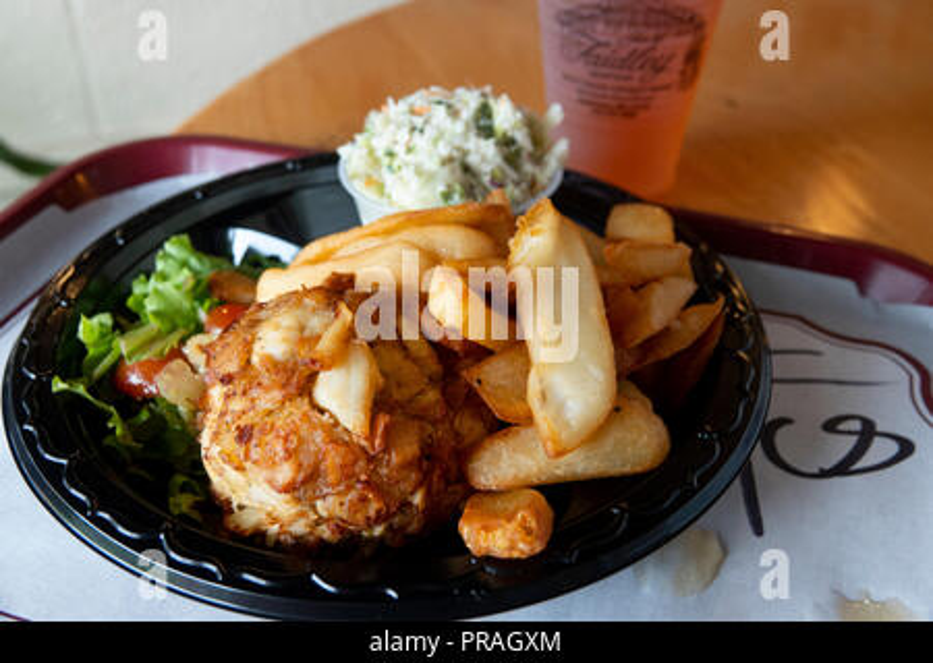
the crab cake distance from viewpoint:
34.6 centimetres.
more distant of the thick cut fry seen at <567, 342> / the green salad:
The green salad.
the coleslaw camera distance:
44.4 centimetres.
depth reading for the spot at pixel <647, 23>:
47.2 centimetres.
distance camera to the spot at pixel <326, 119>:
58.2 centimetres.
camera depth of the spot at pixel <262, 365>:
35.5 centimetres.
camera range to the spot at pixel <345, 440>:
34.6 centimetres.
